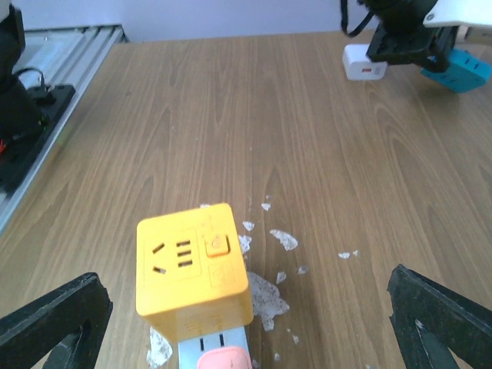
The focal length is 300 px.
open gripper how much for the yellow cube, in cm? 5.8 cm.
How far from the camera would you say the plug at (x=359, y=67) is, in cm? 41.2 cm.
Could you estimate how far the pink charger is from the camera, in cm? 14.8 cm.
